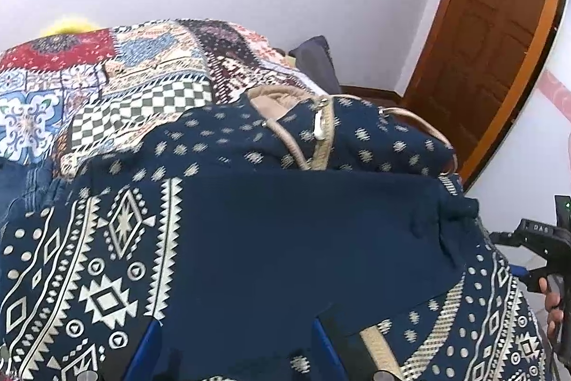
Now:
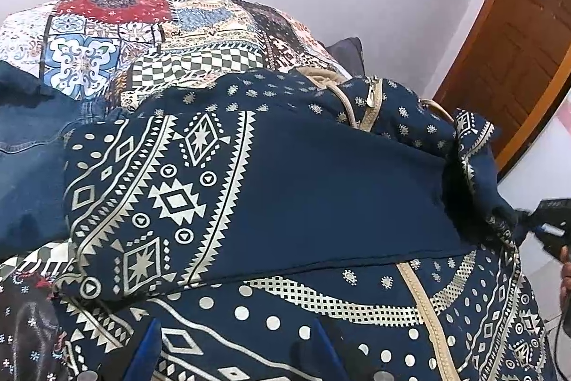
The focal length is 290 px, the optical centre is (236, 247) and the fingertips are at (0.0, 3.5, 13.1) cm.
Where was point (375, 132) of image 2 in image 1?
[332, 167]
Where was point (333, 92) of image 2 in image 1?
[274, 132]
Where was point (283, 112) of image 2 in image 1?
[214, 170]
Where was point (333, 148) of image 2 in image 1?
[278, 201]
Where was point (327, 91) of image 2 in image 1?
[267, 130]
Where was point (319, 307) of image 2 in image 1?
out of view
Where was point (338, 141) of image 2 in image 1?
[284, 190]
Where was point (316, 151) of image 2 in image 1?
[257, 212]
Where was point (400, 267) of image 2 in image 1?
[365, 335]
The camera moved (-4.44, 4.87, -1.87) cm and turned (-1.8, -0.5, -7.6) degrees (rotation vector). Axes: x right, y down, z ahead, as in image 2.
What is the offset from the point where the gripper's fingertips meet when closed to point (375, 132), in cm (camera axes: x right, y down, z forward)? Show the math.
In image 1: (332, 167)
Lens distortion: too large to triangulate
Estimated depth ≈ 24.0 cm
Right of the camera ≈ 13.3 cm
Down from the camera ≈ -11.0 cm
Offset = (right, down, depth) − fingertips = (13.3, -11.0, 24.0) − (0.0, 3.5, 13.1) = (13.3, -14.5, 10.9) cm
If I closed now, would that point be between the fingertips? no
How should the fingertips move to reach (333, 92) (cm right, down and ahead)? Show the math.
In image 1: (274, 132)
Lens distortion: too large to triangulate
Estimated depth ≈ 22.5 cm
Right of the camera ≈ 8.8 cm
Down from the camera ≈ -14.0 cm
Offset = (right, down, depth) − fingertips = (8.8, -14.0, 22.5) − (0.0, 3.5, 13.1) = (8.8, -17.5, 9.4) cm
If I closed now, would that point be between the fingertips? no
